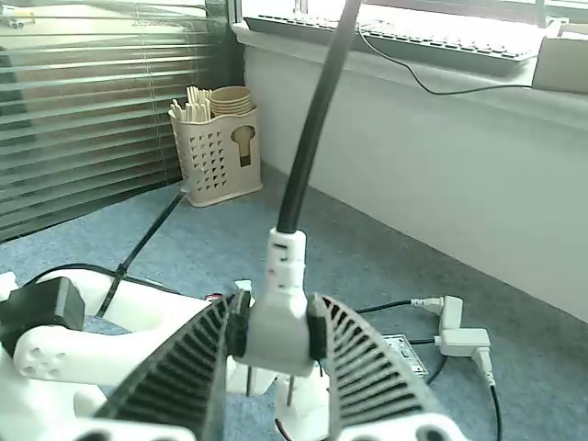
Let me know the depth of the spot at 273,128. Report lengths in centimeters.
That's 78.8 cm.
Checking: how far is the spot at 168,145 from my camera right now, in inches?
I'd estimate 31.4 in.
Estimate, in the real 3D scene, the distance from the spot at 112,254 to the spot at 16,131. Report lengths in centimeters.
About 24.4 cm, straight-line.
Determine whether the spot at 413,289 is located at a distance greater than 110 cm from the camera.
no
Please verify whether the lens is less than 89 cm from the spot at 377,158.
yes
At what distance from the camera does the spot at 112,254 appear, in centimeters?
Estimated at 62.0 cm.
